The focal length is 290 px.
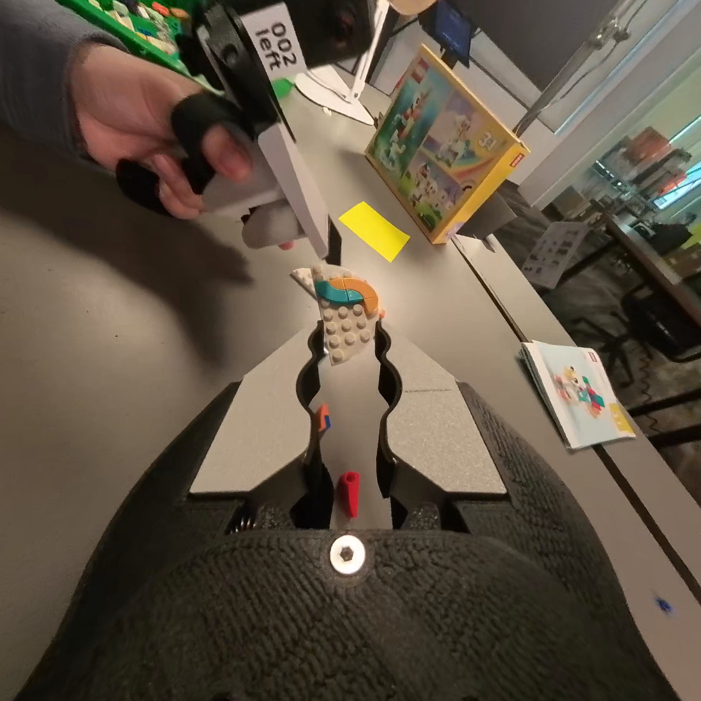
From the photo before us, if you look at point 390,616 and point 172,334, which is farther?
point 172,334

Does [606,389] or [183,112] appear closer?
[183,112]

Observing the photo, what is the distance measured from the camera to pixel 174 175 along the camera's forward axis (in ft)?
0.591

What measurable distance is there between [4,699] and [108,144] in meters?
0.258

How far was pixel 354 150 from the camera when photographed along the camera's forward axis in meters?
0.461

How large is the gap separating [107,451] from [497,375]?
33.5 centimetres

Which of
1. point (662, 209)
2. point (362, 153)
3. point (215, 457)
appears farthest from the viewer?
point (662, 209)

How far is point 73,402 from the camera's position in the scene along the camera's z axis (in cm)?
13.7

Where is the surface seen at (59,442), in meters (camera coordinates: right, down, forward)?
(-0.126, 0.040, 0.127)

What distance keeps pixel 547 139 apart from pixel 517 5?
358.4 centimetres

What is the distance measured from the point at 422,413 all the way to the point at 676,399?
2642 millimetres

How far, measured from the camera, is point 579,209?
14.961ft

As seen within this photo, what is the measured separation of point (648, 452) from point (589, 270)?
493.5 centimetres

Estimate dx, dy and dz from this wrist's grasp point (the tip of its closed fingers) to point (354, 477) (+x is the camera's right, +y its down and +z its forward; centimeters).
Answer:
(0.3, 9.0, 2.4)

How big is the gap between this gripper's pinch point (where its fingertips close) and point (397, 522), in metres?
0.127

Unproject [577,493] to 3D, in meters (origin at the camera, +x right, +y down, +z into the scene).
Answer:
(0.220, 0.139, 0.285)

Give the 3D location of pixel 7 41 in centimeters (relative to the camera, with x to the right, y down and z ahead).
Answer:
(-17.7, -15.9, 15.2)

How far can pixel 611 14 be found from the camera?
1.621 feet

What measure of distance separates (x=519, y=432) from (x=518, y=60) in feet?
6.934

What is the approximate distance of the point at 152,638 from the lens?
0.136 ft

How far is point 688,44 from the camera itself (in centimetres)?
315.2

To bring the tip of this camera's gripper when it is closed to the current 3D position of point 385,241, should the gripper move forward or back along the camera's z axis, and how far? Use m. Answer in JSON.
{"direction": "forward", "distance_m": 0.207}

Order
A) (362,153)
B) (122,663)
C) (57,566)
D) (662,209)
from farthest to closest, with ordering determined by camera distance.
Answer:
(662,209)
(362,153)
(57,566)
(122,663)

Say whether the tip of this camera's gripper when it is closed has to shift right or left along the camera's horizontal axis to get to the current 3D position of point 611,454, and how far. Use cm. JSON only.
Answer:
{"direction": "right", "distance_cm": 31.7}

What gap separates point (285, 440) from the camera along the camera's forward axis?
0.248 ft

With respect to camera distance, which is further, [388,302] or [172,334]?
[388,302]

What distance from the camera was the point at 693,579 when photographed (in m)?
0.304
